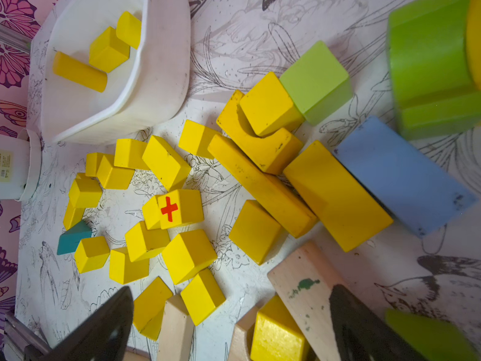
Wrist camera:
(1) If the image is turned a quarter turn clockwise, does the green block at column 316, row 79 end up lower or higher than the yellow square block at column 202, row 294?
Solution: lower
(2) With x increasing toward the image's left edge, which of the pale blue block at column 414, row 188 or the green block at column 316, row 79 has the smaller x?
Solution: the pale blue block
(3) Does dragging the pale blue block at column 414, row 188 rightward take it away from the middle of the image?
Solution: yes
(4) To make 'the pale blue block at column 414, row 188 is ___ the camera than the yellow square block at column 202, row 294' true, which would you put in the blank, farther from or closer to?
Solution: closer to
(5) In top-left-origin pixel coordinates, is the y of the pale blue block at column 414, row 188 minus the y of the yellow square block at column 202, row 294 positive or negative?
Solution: negative
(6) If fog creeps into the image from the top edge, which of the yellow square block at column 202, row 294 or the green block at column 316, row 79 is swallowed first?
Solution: the green block
